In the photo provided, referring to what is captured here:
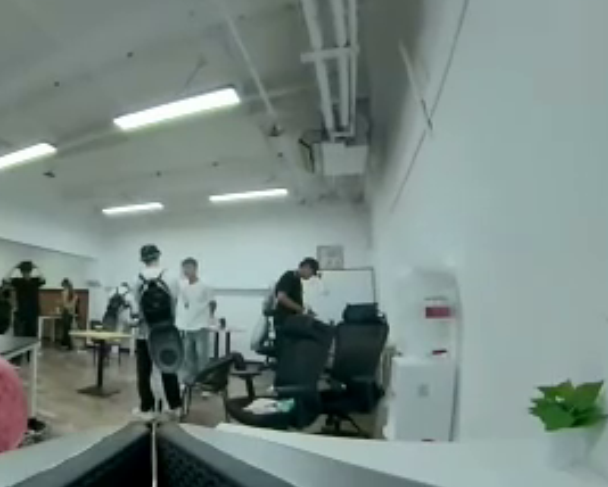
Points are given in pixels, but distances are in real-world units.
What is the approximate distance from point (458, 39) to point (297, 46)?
2.210m

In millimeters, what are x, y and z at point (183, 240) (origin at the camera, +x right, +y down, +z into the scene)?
(-1964, -61, 5437)

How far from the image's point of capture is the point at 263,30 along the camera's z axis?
296.2 cm

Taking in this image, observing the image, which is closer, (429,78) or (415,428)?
(415,428)

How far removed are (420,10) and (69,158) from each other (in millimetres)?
4744

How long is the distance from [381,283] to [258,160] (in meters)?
2.525

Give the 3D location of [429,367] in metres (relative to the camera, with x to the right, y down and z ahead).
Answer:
(0.655, 0.607, 1.764)

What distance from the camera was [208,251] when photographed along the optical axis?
18.133 feet

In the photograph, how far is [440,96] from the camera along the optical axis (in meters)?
1.844

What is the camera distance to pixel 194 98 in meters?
2.669

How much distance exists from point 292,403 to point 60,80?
3914mm

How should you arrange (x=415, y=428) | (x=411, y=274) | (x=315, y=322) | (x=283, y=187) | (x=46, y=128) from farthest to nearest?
(x=283, y=187) > (x=46, y=128) > (x=315, y=322) > (x=411, y=274) > (x=415, y=428)

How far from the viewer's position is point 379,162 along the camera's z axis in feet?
14.688

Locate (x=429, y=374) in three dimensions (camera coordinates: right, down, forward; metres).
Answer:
(0.656, 0.640, 1.755)

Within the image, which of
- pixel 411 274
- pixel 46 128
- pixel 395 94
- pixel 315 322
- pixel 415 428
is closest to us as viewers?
pixel 415 428

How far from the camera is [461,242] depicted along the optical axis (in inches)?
70.06

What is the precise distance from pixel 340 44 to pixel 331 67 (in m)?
0.778

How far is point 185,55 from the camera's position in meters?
3.063

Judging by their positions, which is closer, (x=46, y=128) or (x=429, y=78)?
(x=429, y=78)

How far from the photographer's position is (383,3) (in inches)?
101.98

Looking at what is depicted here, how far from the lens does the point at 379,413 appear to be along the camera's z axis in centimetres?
271.3

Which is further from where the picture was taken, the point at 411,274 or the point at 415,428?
the point at 411,274

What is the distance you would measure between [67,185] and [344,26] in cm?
481.6
